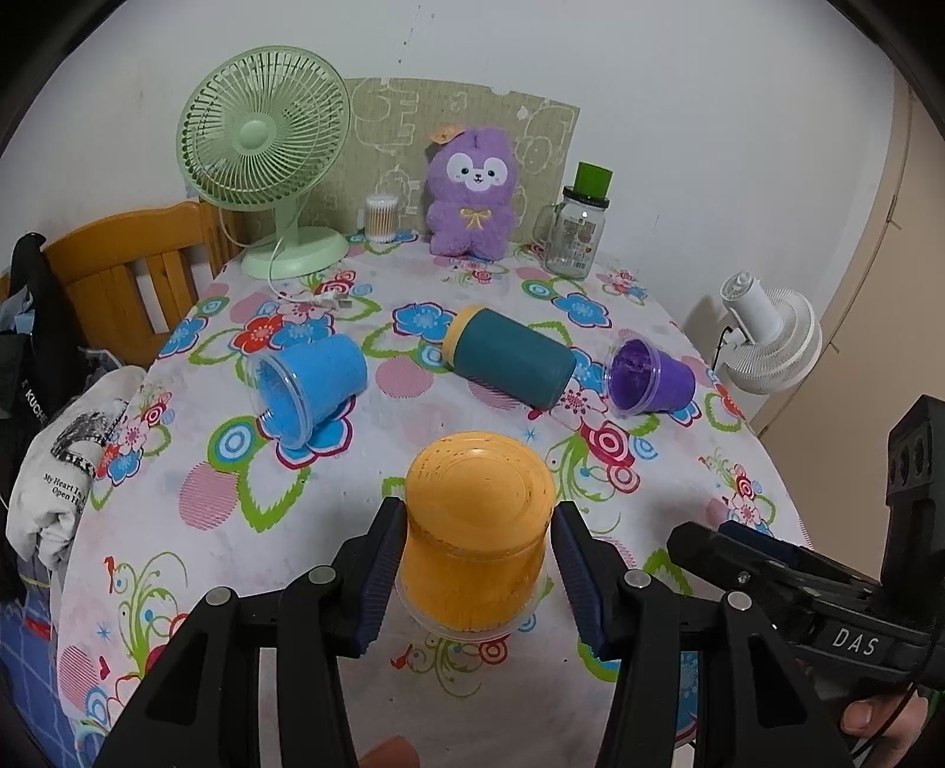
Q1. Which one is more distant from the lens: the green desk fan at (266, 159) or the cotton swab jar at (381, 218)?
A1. the cotton swab jar

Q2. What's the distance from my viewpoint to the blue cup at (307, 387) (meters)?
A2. about 0.226 meters

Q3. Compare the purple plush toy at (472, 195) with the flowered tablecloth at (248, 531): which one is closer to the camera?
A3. the flowered tablecloth

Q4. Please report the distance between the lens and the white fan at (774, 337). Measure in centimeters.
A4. about 58.7 centimeters

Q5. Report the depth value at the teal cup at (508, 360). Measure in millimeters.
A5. about 297 millimeters

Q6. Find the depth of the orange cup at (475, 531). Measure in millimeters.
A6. about 110 millimeters

